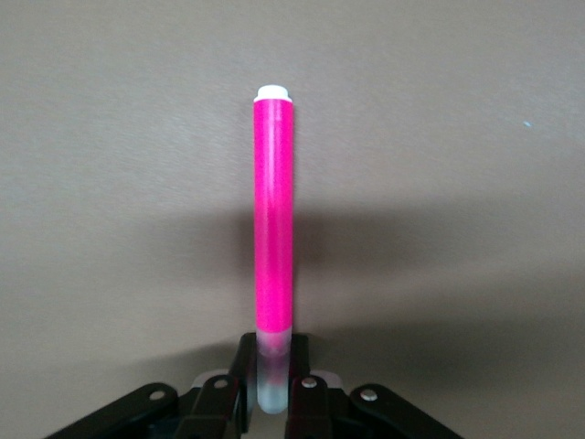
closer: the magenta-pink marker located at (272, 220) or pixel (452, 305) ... magenta-pink marker located at (272, 220)
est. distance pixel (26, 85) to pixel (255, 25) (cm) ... 9.2
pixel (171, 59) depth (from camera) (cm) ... 13.6
